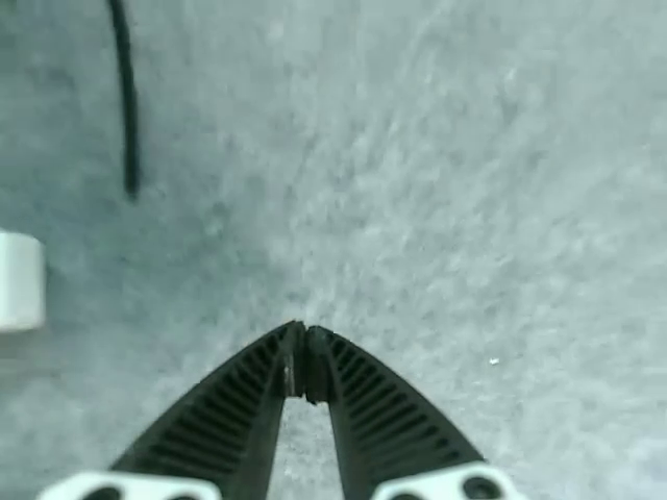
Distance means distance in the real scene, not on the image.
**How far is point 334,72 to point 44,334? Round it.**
Approx. 12 cm

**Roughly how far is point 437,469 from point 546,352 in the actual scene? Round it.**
Approx. 10 cm

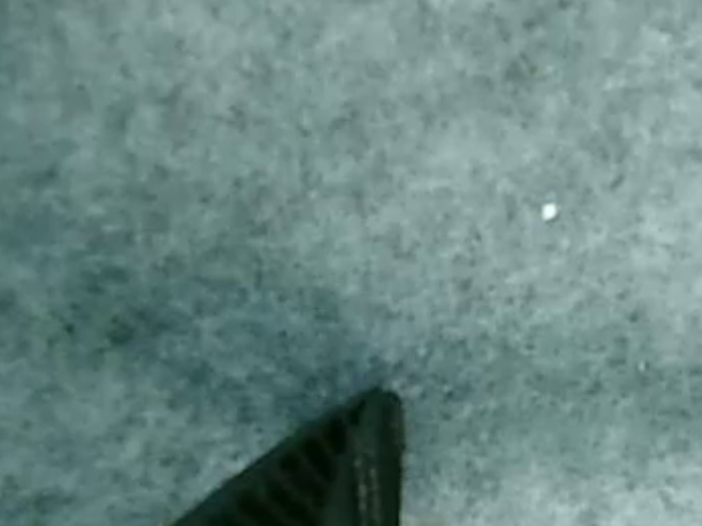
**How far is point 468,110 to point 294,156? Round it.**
Approx. 2 cm

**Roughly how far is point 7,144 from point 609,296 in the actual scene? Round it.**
Approx. 7 cm

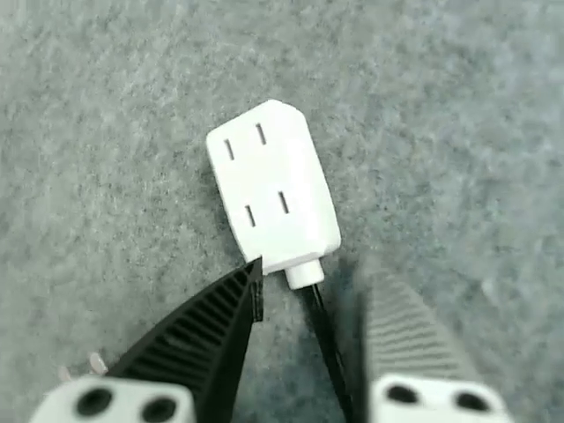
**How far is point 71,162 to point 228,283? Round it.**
Approx. 10 cm

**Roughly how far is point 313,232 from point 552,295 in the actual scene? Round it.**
Approx. 7 cm

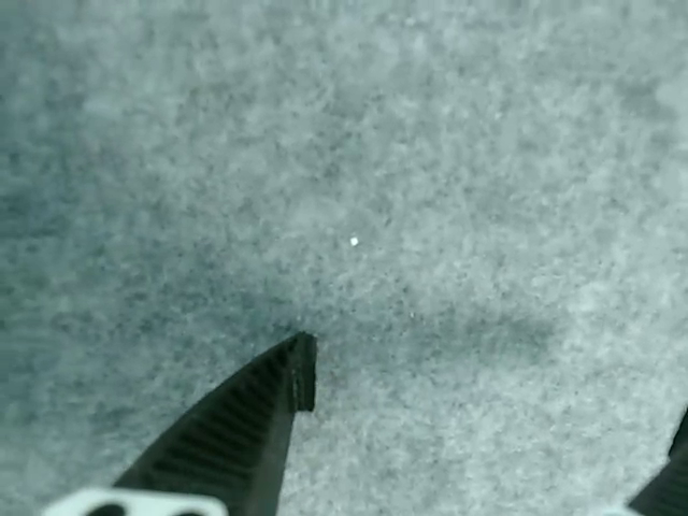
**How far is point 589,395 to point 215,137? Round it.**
Approx. 12 cm

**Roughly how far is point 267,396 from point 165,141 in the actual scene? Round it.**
Approx. 6 cm

